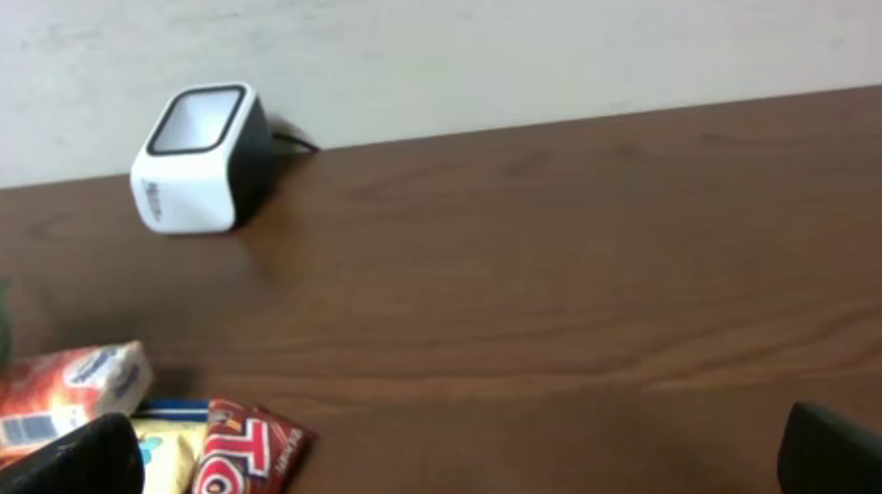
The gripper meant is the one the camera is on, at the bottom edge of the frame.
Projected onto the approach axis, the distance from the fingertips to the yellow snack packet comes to 15.4 cm.
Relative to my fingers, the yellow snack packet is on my left.
